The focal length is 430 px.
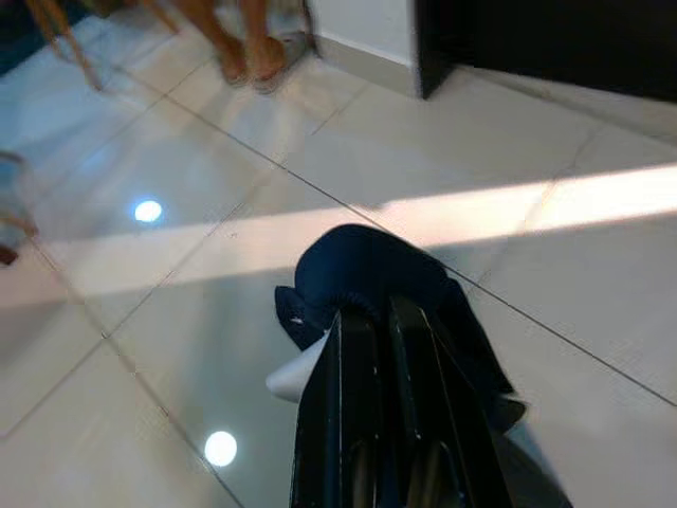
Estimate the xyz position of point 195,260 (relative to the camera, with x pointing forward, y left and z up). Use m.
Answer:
(0.986, 0.328, -0.025)

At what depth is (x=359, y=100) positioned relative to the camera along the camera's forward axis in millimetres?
1090

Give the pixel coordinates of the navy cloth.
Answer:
[365,270]

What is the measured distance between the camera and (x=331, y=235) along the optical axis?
0.12m

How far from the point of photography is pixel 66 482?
0.82m

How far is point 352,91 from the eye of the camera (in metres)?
1.11

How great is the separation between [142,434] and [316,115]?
0.82 metres

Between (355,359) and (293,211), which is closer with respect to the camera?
(355,359)

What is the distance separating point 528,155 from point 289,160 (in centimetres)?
54.3

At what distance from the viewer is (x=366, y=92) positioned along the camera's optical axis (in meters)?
1.09

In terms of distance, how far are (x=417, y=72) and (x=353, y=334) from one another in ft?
3.42

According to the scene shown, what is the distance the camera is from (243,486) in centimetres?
75.3

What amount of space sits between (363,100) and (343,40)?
0.17 metres

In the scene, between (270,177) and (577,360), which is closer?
(577,360)

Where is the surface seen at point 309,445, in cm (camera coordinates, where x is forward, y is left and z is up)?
(6.8, 0.5, -3.1)

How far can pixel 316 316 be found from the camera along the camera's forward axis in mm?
109

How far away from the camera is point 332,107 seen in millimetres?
1107
